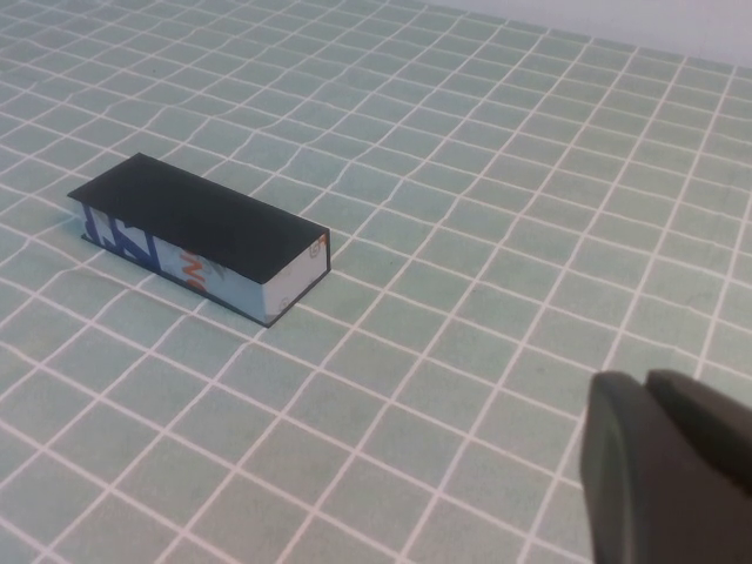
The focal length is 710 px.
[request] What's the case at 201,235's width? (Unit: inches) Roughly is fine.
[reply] 3
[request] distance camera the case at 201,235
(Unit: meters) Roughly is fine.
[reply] 0.47
